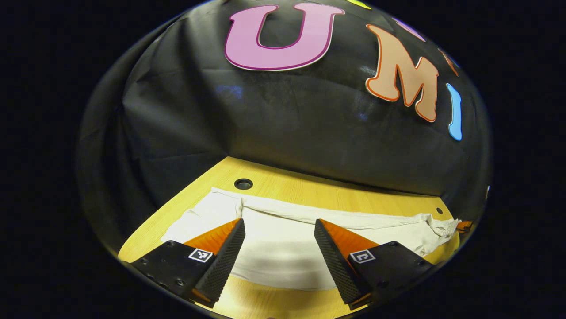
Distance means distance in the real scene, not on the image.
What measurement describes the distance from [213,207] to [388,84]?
1.479 ft

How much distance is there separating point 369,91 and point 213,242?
1.065 ft

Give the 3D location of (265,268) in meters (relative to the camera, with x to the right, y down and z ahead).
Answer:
(-0.028, 0.190, 0.162)

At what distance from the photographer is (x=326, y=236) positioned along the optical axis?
0.11 metres

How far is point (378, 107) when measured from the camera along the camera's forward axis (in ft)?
0.68

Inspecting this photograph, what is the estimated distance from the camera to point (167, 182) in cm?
33.0

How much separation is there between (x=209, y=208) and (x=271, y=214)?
0.13m

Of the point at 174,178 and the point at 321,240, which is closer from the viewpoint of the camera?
the point at 321,240

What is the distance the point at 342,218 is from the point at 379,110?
10.20 inches

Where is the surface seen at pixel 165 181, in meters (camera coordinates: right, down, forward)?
(-0.369, 0.068, 0.326)

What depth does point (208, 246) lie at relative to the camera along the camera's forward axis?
0.08 meters

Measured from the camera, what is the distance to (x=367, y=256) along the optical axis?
0.199 ft

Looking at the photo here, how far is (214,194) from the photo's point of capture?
0.978 ft

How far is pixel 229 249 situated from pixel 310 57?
31.2 centimetres

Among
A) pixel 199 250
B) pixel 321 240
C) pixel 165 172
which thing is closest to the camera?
pixel 199 250

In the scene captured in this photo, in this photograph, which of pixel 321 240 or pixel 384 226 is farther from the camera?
pixel 384 226

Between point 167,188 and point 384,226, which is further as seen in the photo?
point 167,188

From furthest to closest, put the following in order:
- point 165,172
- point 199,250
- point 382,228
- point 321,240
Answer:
point 165,172 > point 382,228 > point 321,240 > point 199,250

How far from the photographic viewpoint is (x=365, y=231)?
230 millimetres

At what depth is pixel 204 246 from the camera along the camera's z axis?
8.0cm

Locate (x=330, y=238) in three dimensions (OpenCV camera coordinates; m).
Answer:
(0.041, 0.076, 0.103)

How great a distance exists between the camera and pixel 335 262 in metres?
0.07
